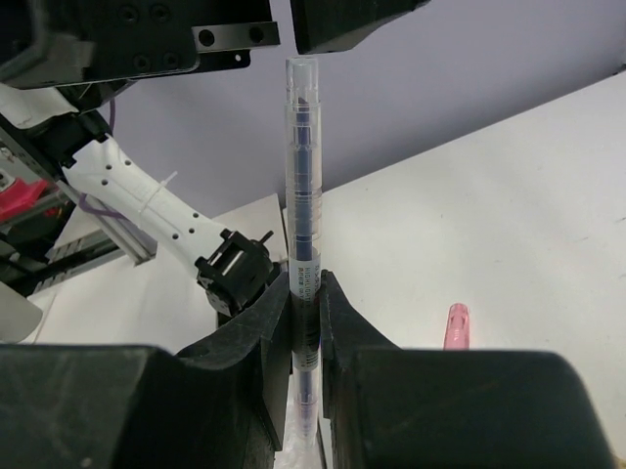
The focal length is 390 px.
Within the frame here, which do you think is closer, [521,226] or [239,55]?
[239,55]

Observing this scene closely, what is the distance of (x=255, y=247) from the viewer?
1.541ft

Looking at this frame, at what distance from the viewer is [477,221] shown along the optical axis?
552mm

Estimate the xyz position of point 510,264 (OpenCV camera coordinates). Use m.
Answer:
(0.239, 0.042, 0.484)

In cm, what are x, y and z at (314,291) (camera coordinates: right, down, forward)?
(-0.2, 1.9, 12.2)

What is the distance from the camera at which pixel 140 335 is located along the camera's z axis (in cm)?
62.3

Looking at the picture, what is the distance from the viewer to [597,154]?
22.17 inches

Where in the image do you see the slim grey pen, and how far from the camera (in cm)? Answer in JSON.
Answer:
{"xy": [301, 166], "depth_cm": 10.2}

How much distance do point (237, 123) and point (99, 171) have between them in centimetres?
28.6

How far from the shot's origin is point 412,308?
19.19 inches

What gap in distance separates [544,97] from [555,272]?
45.7 centimetres

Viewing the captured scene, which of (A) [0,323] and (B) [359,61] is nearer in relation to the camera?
(B) [359,61]

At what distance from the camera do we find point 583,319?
15.97 inches

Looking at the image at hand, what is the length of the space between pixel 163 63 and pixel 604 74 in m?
0.895

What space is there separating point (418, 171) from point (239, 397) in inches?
26.07

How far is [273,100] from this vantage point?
65.8cm

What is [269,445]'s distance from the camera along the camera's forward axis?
3.39 inches

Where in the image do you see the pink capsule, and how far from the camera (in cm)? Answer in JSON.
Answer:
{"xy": [456, 325], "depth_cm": 44.0}

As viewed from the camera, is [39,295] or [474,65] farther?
[39,295]
